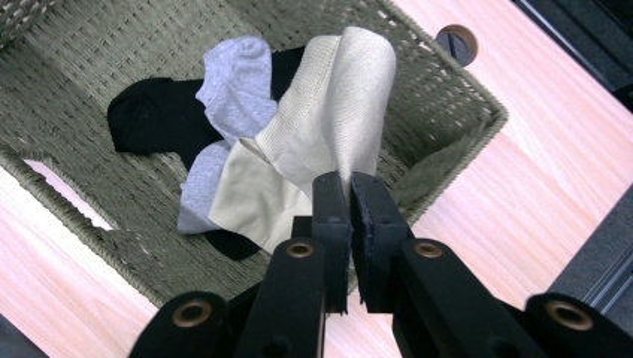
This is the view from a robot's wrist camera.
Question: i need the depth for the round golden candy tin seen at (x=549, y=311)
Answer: no round golden candy tin in view

Question: Locate a light grey sock with one point.
Answer: (x=233, y=78)

